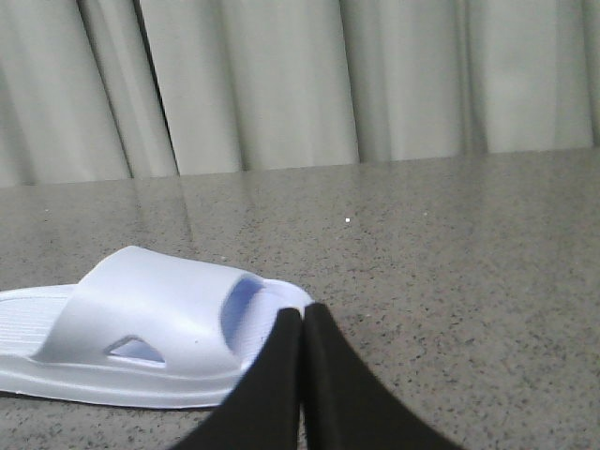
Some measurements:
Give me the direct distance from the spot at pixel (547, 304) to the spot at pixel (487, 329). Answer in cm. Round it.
Roughly 5 centimeters
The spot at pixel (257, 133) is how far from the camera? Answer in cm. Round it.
Roughly 65 centimeters
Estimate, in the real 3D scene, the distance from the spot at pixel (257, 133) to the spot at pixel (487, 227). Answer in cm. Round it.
Roughly 37 centimeters
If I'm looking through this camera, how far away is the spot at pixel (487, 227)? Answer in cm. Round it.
Roughly 39 centimeters
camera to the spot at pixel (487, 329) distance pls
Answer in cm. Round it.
Roughly 26 centimeters
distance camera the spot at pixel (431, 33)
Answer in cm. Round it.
Roughly 57 centimeters
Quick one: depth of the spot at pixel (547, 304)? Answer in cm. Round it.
Roughly 28 centimeters
